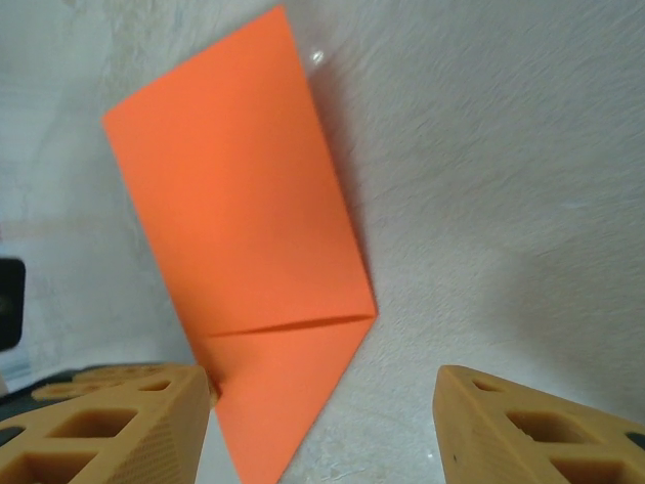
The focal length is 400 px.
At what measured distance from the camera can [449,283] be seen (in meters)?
0.11

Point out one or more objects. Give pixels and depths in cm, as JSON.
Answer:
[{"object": "paper", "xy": [241, 231], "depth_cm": 14.9}]

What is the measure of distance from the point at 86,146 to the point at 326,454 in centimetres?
27.2

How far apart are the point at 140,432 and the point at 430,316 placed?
8.3 centimetres

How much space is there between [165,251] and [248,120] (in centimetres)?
7.2

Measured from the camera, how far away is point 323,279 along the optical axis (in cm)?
14.0

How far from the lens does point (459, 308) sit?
11.2 cm

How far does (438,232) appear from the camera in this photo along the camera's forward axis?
0.11m

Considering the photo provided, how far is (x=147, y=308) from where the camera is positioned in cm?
26.0

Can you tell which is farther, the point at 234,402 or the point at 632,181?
the point at 234,402

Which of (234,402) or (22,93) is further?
(22,93)

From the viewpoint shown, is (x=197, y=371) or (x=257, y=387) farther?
(x=257, y=387)

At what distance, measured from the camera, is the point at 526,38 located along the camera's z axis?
0.09 metres

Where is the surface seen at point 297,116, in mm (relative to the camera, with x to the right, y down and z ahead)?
(-8, -42, 132)

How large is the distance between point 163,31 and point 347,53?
0.12 metres

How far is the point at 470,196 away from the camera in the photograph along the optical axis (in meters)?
0.11

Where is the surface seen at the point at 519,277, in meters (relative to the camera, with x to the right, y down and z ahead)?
(0.049, 0.009, 0.100)

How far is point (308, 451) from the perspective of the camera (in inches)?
6.60
